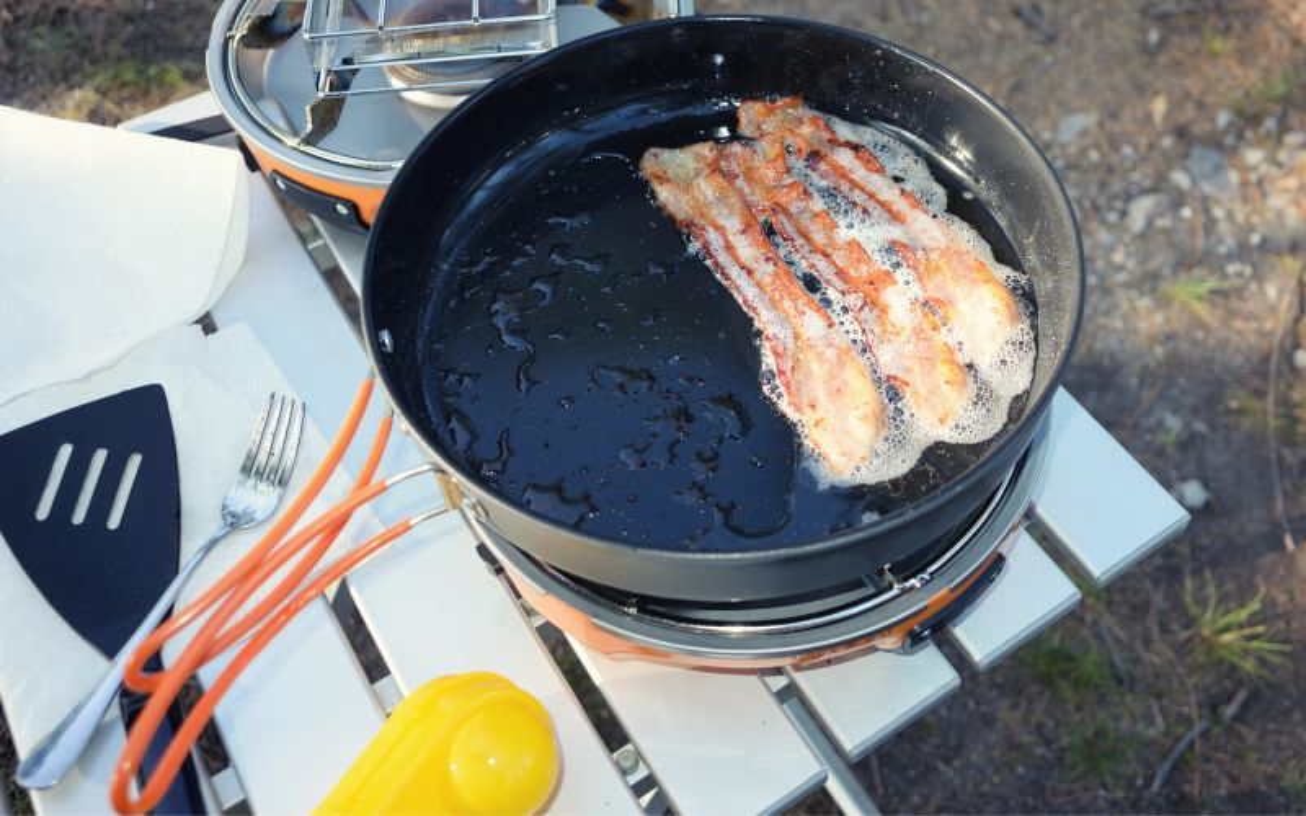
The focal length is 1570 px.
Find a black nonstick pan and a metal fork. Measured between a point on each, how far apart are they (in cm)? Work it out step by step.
Black nonstick pan: pixel (652, 335), depth ≈ 60.4 cm
Metal fork: pixel (234, 518), depth ≈ 62.3 cm
Difference across the image ≈ 18.1 cm
Depth difference = 62.3 - 60.4 = 1.9 cm
Distance = sqrt(difference across the image^2 + depth difference^2) = sqrt(18.1^2 + 1.9^2) = 18.2 cm
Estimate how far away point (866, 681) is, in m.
0.597
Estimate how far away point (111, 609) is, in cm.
59.7
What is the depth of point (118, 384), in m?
0.663
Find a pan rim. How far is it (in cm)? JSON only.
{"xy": [787, 549], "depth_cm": 49.2}
